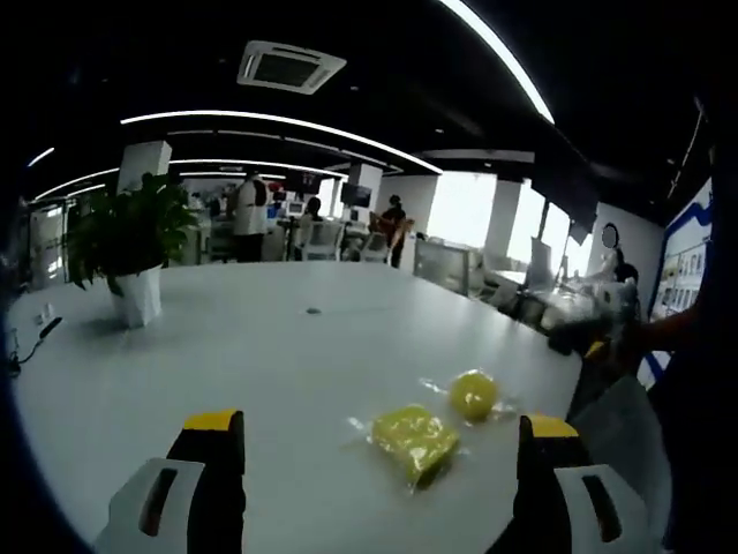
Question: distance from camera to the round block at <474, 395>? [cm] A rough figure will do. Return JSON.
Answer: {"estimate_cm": 33}

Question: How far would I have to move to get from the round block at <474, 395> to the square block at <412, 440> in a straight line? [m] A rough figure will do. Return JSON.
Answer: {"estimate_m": 0.14}

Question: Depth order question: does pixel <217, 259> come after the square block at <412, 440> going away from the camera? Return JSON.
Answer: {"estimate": true}

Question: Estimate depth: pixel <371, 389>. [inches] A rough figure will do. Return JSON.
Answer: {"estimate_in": 15}

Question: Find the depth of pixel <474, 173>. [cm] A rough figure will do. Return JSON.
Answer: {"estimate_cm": 489}

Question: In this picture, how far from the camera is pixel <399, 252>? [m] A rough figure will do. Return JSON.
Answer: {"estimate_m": 3.88}

